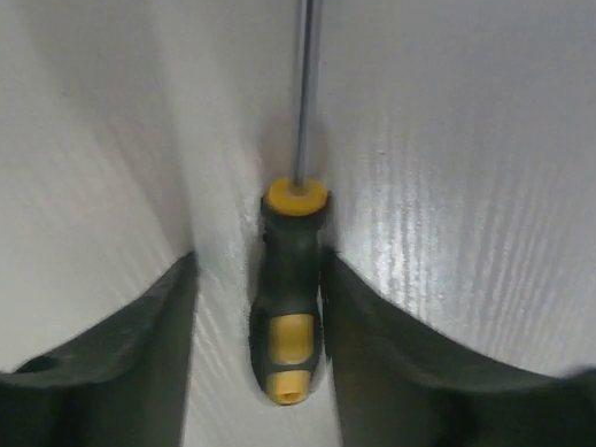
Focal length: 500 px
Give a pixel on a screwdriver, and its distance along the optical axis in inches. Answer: (288, 299), 5.7 in
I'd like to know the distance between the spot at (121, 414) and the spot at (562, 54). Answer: 4.5 in.
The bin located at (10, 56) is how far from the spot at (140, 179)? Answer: I'd need a view that shows the bin, and this one doesn't.
